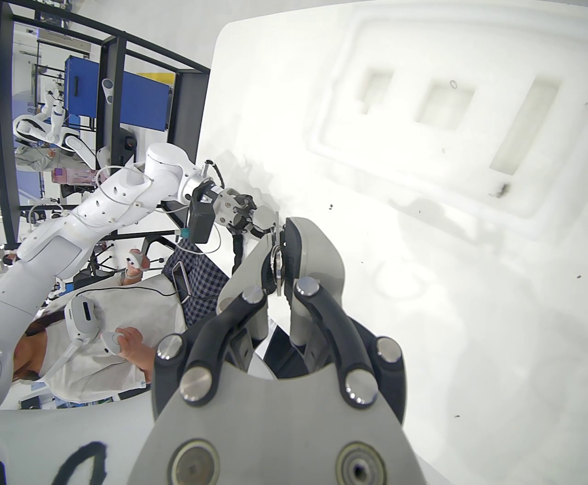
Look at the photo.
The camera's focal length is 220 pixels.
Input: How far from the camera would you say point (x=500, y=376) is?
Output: 247 mm
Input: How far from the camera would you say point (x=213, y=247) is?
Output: 630 mm
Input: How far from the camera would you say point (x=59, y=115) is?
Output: 1936 mm
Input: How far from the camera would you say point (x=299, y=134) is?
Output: 406 mm
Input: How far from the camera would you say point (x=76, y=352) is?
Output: 597 mm
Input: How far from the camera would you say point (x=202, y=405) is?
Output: 53 mm
